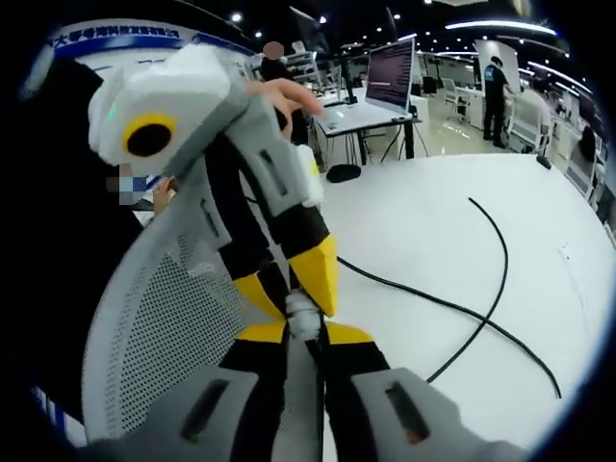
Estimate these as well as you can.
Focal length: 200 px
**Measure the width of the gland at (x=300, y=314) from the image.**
0.8 in

